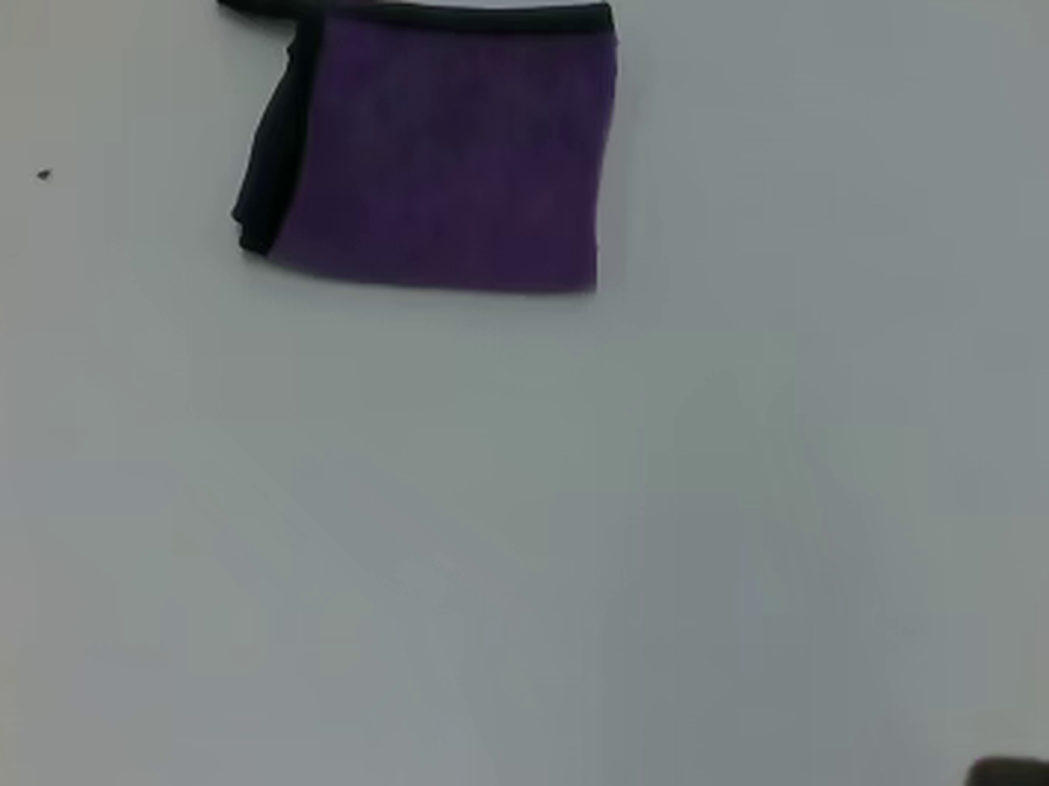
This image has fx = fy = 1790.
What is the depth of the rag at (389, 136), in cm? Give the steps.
Real size ≈ 11.2 cm
Edges: (258, 126), (603, 153)
Size in the image = √((603 - 258)² + (153 - 126)²) = 346 px
Depth = focal length × real size / size in the image = 1790 × 11.2 / 346 = 57.9 cm
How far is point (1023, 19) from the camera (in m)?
0.622
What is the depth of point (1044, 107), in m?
0.602
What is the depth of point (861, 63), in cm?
61.1
